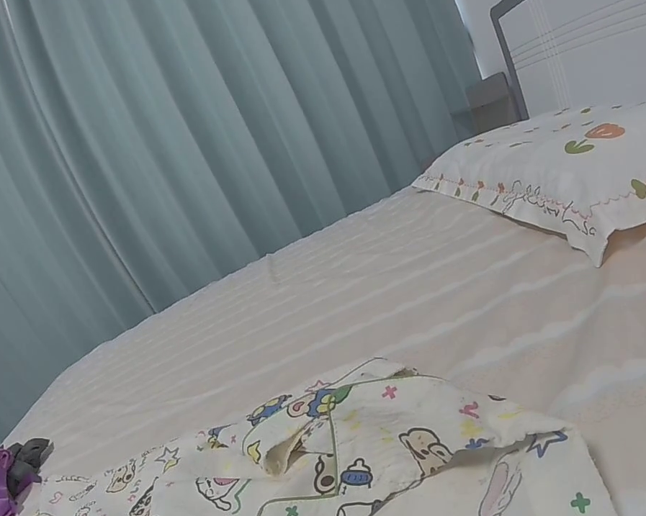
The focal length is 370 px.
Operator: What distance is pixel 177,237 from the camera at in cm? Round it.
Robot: approximately 156cm
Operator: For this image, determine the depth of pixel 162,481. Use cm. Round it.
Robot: approximately 27cm
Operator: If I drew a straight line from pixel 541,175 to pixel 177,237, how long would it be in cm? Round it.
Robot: approximately 143cm
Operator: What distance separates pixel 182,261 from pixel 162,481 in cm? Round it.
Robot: approximately 139cm
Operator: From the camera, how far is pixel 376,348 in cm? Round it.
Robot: approximately 35cm
